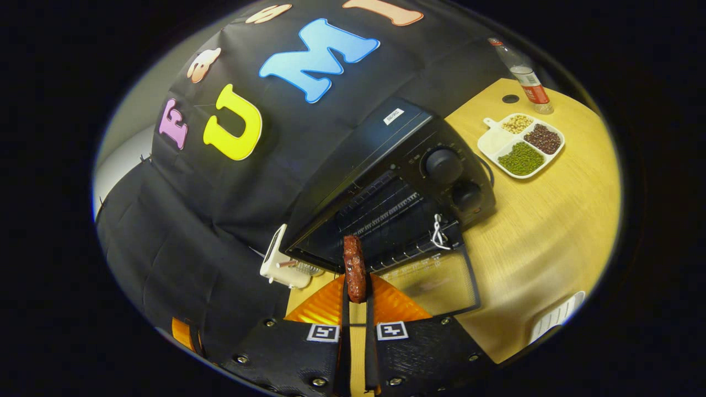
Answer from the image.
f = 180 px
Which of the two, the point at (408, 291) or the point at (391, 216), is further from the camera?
The point at (391, 216).
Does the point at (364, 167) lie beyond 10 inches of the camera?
No.
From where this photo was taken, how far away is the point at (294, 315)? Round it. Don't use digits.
Three inches.
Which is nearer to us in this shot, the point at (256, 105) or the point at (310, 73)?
The point at (310, 73).
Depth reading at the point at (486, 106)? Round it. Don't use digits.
Twelve inches.
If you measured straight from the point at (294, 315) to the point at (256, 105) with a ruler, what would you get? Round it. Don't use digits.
Twenty-eight inches.
